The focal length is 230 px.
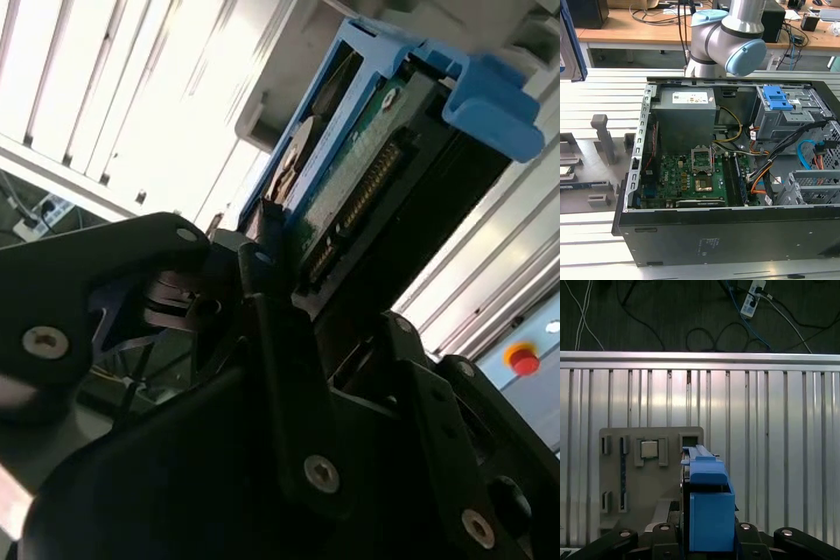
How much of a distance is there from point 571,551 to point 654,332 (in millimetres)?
1177

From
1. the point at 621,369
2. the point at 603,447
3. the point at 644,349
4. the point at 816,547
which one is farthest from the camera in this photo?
the point at 644,349

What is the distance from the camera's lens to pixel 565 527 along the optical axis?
0.44 metres

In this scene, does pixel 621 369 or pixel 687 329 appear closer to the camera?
pixel 621 369

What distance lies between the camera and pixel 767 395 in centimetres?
49.1

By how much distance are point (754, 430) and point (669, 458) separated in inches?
7.15

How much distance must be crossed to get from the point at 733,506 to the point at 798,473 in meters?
0.42

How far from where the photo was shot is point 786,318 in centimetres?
138.9

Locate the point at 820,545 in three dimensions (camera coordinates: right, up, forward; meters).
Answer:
(0.052, -0.054, 0.102)

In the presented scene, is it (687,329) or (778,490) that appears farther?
(687,329)

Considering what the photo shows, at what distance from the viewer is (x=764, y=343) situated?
137.0cm

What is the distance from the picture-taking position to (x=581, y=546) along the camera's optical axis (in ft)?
1.44

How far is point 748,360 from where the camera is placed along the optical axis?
48.8cm

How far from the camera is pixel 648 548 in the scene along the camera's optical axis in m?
0.10

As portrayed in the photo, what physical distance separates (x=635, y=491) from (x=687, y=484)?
1.214 ft

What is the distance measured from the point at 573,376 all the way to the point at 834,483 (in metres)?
0.58

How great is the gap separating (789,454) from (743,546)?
1.392 ft

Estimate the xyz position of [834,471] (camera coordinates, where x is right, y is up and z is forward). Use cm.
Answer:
(27.9, -10.7, 49.0)

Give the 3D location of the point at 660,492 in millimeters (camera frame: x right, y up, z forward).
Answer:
(-79, -143, 451)

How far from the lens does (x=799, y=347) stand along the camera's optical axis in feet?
4.54

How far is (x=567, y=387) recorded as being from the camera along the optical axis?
456mm

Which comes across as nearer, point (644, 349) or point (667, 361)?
point (667, 361)

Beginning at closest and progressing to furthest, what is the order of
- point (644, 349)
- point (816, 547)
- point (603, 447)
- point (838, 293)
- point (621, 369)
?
point (816, 547), point (603, 447), point (621, 369), point (644, 349), point (838, 293)
